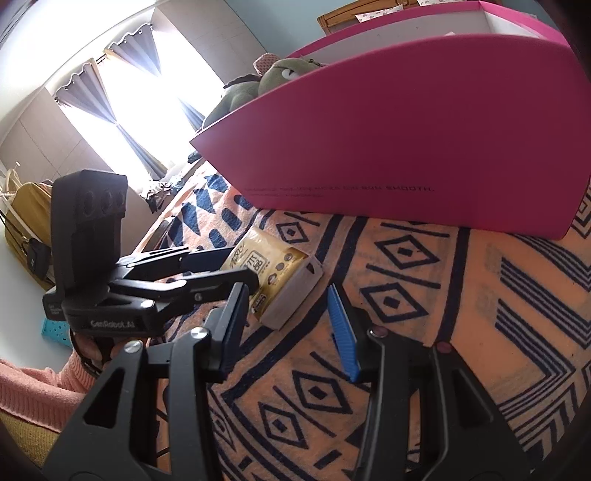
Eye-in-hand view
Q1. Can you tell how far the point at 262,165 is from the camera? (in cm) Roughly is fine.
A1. It's 17 cm away.

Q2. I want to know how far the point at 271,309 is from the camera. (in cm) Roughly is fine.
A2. I'd estimate 13 cm.

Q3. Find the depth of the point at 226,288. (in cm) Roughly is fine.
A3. 13 cm or so.

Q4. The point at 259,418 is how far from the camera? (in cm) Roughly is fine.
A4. Estimated at 10 cm.

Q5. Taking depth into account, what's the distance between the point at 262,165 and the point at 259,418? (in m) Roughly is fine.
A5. My estimate is 0.17 m.

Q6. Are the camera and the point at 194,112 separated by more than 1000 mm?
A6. yes

